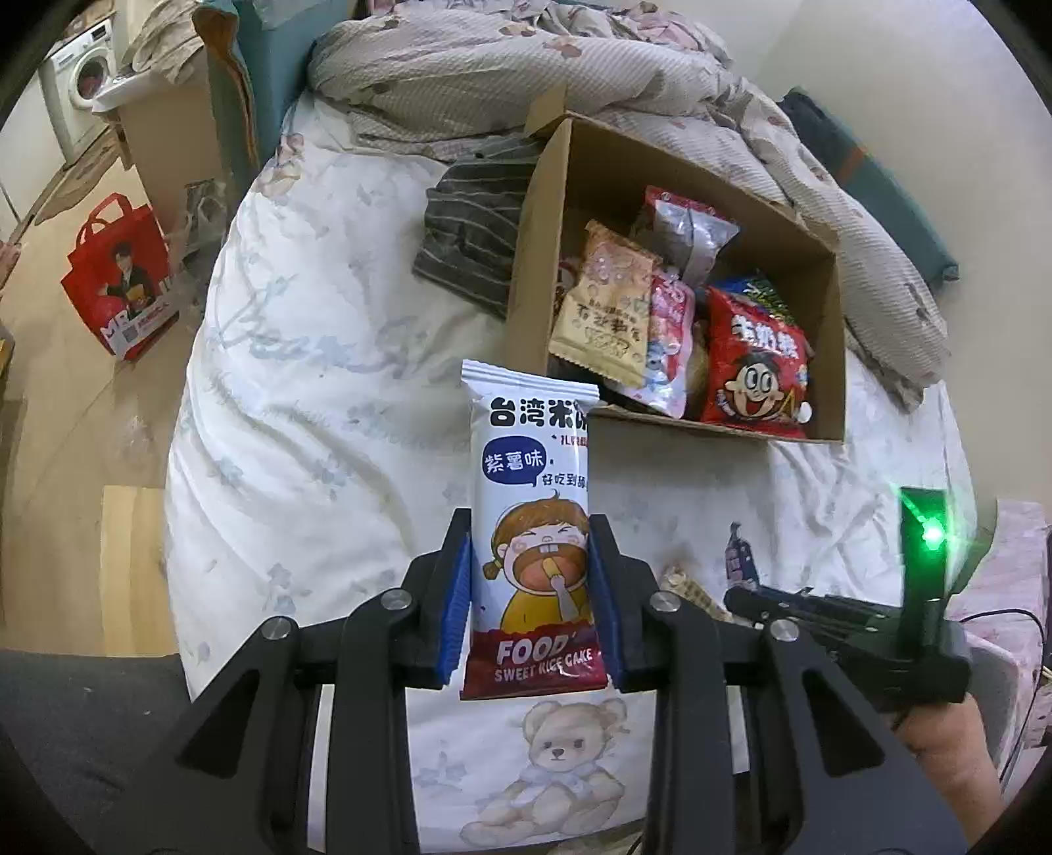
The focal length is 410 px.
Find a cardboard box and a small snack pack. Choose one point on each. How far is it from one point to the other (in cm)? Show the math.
Cardboard box: at (593, 173), depth ≈ 25.3 cm
Small snack pack: at (534, 642), depth ≈ 9.2 cm
Difference in the image plane ≈ 24.2 cm
Depth difference = 25.3 - 9.2 = 16.1 cm
Total distance = sqrt(difference in the image plane^2 + depth difference^2) = sqrt(24.2^2 + 16.1^2) = 29.1 cm
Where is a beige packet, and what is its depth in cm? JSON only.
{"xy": [604, 316], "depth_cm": 22.5}
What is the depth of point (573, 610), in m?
0.097
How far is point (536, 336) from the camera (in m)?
0.210
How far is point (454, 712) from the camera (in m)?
0.190
